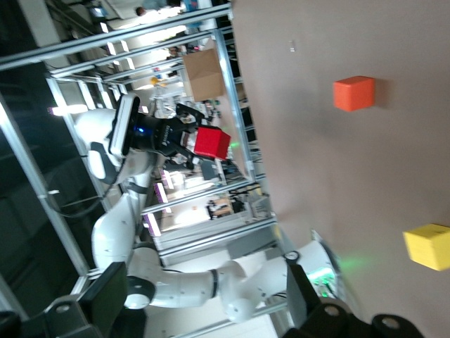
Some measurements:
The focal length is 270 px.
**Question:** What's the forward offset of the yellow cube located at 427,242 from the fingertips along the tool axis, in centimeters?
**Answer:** 21.3 centimeters

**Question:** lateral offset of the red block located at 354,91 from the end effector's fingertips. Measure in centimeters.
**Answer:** right 23.5 centimeters

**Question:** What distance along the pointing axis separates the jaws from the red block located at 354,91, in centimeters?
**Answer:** 32.5 centimeters

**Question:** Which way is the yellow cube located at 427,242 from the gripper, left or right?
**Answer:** right

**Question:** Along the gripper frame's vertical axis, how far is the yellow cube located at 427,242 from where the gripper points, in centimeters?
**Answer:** down 6.9 centimeters

